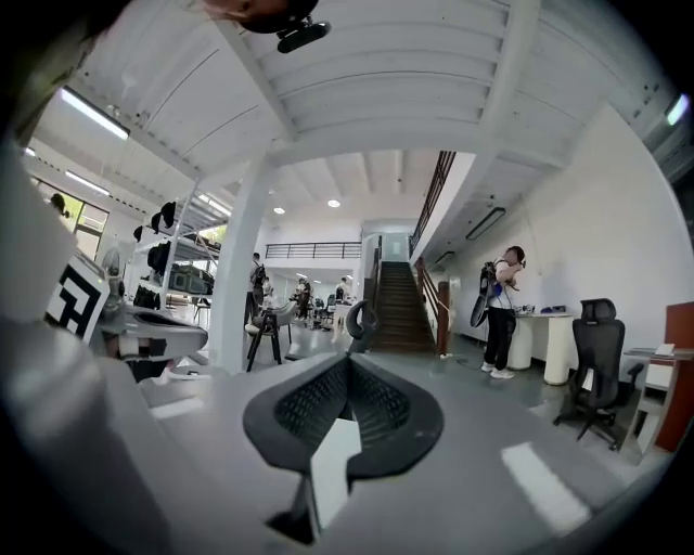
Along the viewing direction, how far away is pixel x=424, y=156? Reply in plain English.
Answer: From the lens, pixel x=424, y=156 is about 2.712 metres away.
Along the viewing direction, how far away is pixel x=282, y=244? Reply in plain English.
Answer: From the lens, pixel x=282, y=244 is about 5.093 metres away.
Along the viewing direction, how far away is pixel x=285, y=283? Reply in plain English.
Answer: From the lens, pixel x=285, y=283 is about 4.840 metres away.
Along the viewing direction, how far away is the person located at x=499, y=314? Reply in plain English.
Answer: From the lens, the person located at x=499, y=314 is about 1.460 metres away.
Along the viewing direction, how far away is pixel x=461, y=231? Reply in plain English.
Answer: From the lens, pixel x=461, y=231 is about 3.099 metres away.
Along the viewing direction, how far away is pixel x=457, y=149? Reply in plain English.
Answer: From the lens, pixel x=457, y=149 is about 1.203 metres away.
